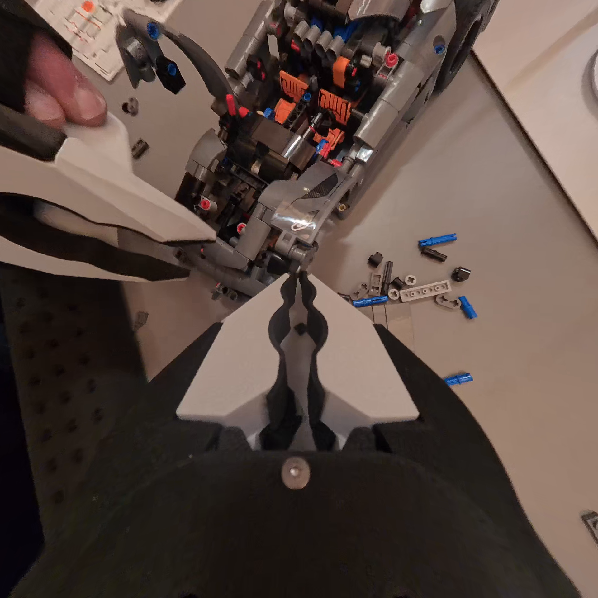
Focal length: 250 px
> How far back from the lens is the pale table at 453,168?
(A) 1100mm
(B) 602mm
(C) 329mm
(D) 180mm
(D)
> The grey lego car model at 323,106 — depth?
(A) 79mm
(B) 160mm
(B)
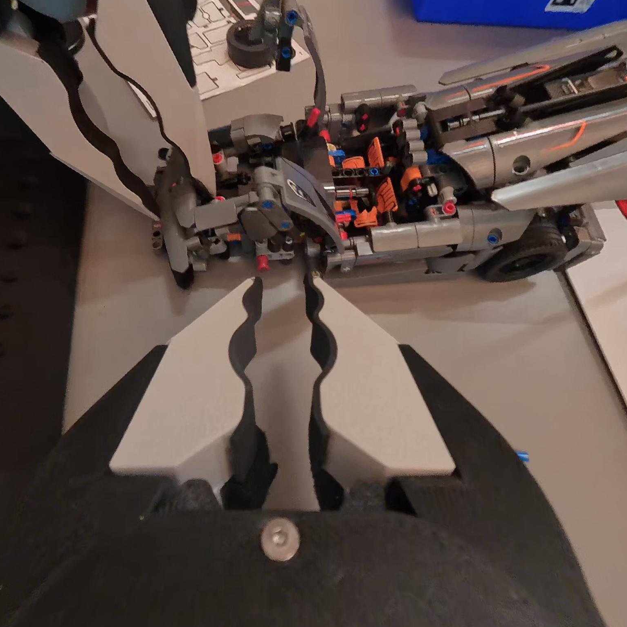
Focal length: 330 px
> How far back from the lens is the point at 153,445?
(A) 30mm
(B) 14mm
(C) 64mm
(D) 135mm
(C)
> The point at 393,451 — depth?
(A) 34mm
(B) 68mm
(B)
